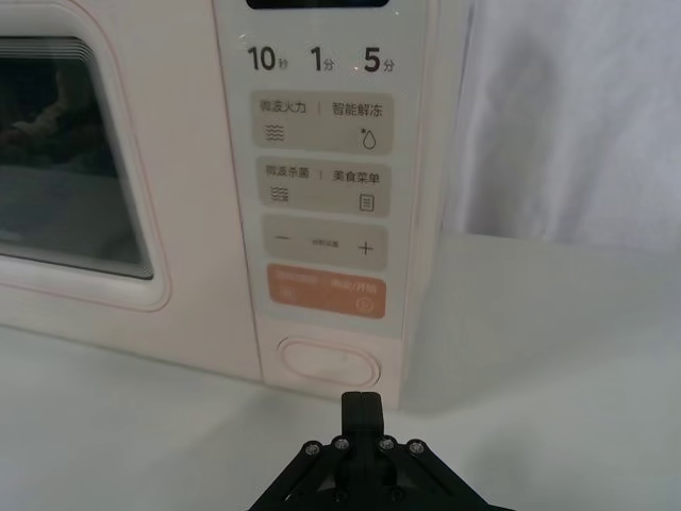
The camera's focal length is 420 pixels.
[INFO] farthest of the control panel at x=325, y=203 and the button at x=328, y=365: button
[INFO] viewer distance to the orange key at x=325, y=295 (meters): 0.204
